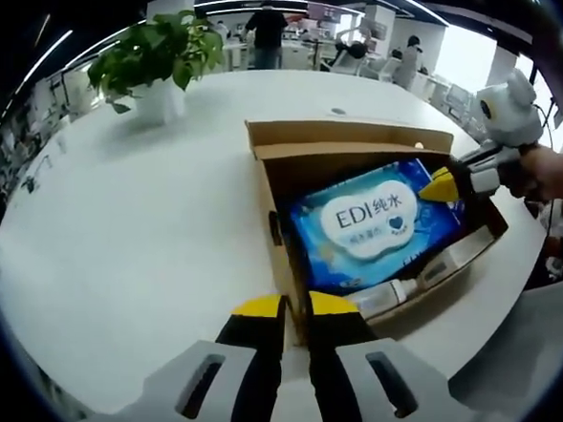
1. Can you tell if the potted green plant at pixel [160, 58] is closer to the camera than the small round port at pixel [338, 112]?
Yep.
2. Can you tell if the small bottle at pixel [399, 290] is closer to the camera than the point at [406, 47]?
Yep.
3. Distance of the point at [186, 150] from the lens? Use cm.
Approximately 34.4 cm.
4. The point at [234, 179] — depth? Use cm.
Approximately 29.1 cm.
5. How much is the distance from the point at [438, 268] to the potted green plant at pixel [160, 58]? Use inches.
Approximately 22.7 in.
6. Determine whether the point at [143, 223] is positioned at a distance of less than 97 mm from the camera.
Nope.
